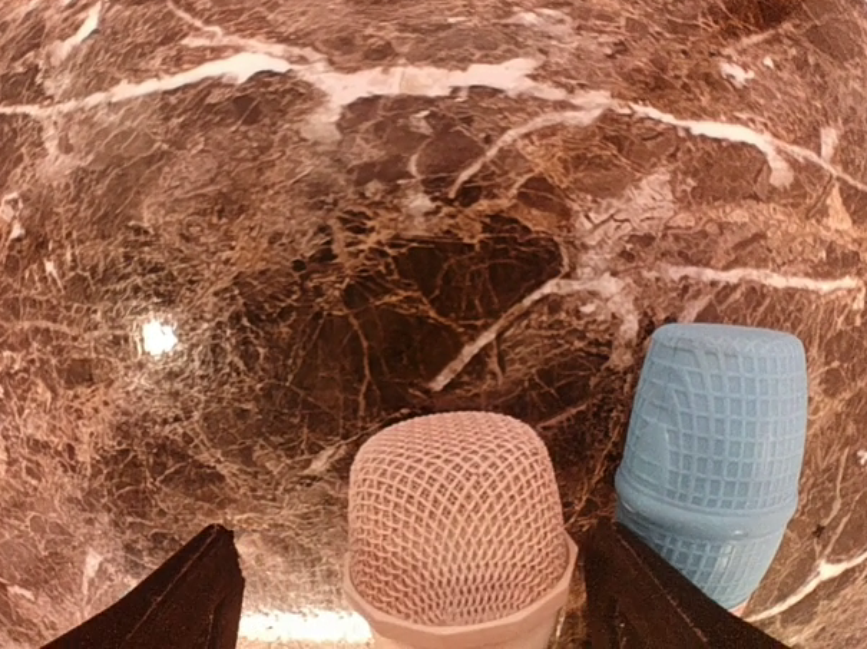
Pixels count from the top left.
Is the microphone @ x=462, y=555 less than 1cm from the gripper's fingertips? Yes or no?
No

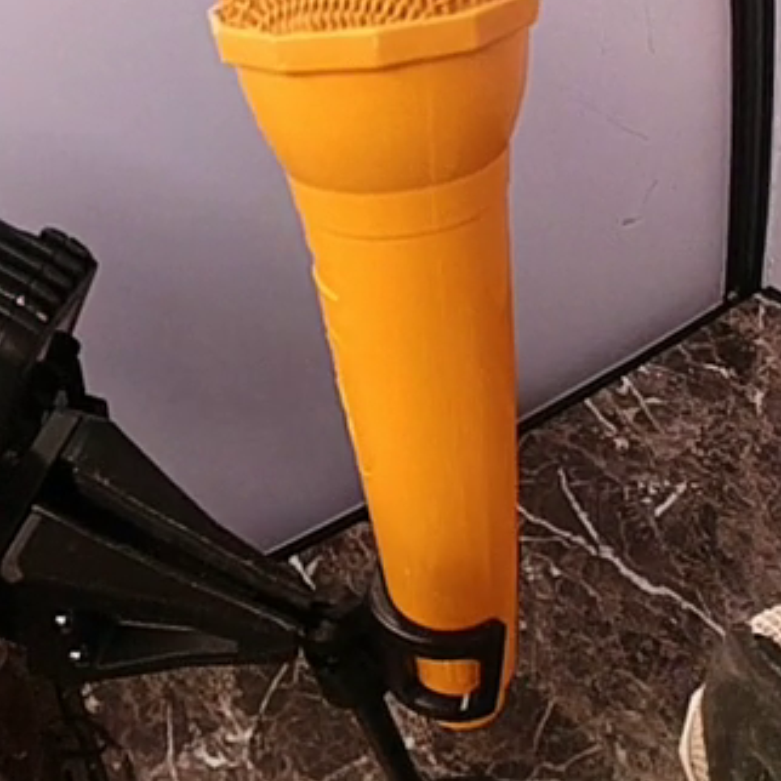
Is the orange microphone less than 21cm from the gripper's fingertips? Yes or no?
Yes

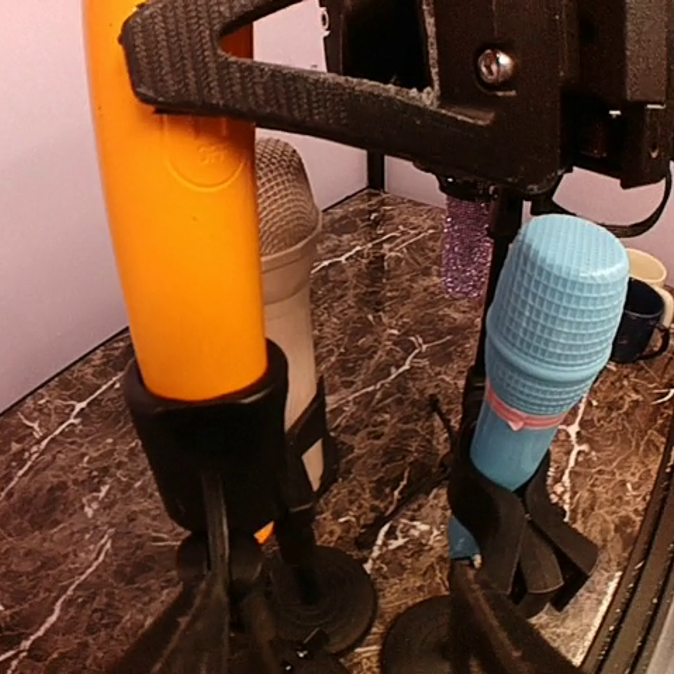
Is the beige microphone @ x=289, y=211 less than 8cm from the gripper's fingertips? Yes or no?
No

